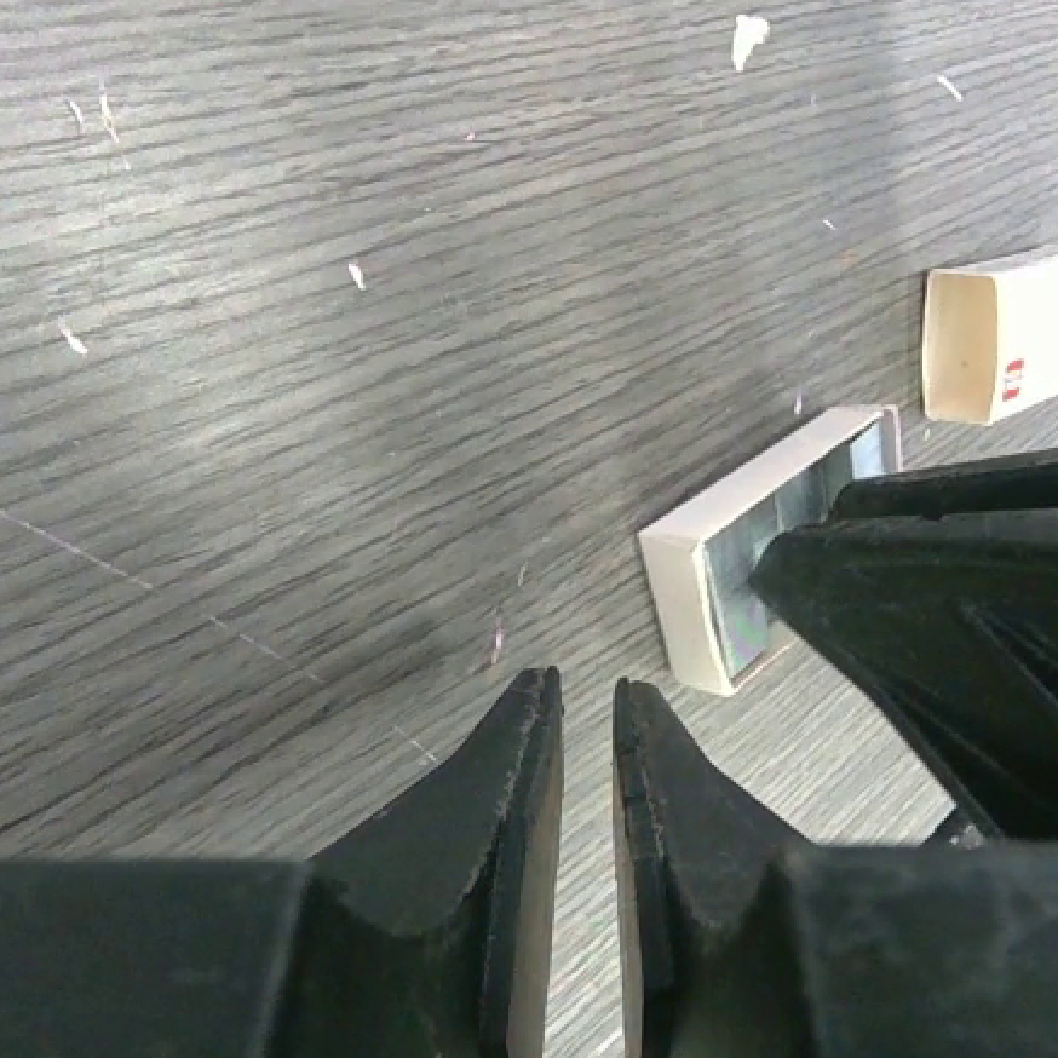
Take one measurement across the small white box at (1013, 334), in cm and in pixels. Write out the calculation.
Real size ≈ 3.2 cm
Endpoints: (1013, 257), (1013, 412)
Size in the image = 412 - 257 = 155 px
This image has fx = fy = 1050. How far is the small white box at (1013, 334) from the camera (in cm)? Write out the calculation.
Depth = focal length * real size / size in the image = 1050 * 3.2 / 155 = 21.7 cm
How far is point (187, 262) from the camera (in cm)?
11.4
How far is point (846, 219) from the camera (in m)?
0.20
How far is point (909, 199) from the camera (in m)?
0.21
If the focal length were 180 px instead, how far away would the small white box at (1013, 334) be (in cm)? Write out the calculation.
Depth = focal length * real size / size in the image = 180 * 3.2 / 155 = 3.7 cm
